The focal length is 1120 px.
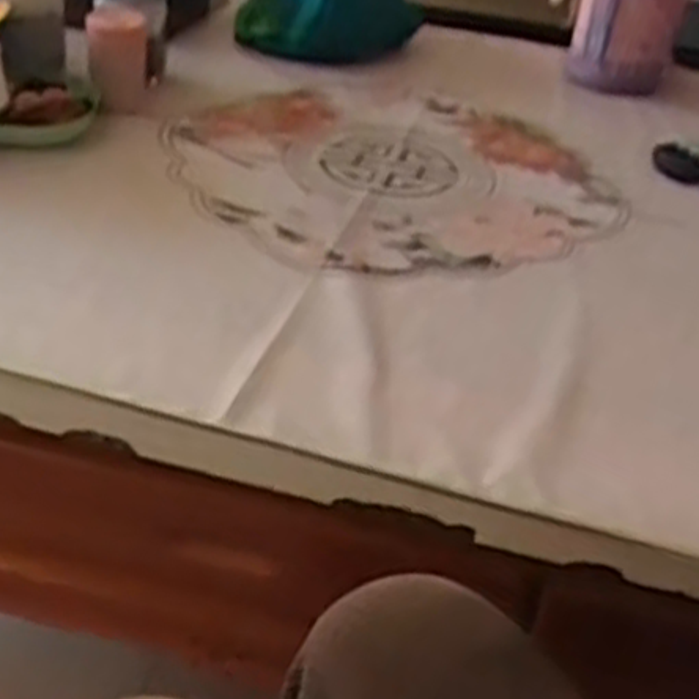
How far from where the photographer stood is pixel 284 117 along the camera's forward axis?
1.049 meters

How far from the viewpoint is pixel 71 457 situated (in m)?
0.706

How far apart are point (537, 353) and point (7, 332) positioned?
0.337 m

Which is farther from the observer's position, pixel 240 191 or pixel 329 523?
pixel 240 191

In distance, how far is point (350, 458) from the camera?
62.2 cm

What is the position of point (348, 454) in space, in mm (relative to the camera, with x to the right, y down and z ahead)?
(0, 58, 624)

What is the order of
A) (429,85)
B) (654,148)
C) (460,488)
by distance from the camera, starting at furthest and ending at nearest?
(429,85) → (654,148) → (460,488)

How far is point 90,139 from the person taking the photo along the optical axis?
96.6 centimetres

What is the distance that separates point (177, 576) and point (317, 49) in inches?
27.95

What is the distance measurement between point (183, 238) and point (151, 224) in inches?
1.11

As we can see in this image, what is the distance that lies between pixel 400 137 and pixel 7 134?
0.353 meters

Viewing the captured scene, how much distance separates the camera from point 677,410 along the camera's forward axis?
2.249 feet

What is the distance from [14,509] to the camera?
750 mm

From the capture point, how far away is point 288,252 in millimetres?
840

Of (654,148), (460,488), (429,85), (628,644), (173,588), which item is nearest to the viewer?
(460,488)

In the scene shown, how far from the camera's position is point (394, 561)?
26.43 inches

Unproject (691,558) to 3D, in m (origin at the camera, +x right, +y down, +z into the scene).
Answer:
(0.178, 0.109, 0.587)

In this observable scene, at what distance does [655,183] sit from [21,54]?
583 millimetres

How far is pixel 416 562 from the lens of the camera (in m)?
0.664

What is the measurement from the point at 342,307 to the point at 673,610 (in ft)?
0.935

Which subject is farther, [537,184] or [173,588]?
[537,184]

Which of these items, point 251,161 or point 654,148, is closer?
point 251,161

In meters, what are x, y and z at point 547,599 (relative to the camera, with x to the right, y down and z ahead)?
(0.116, 0.147, 0.658)
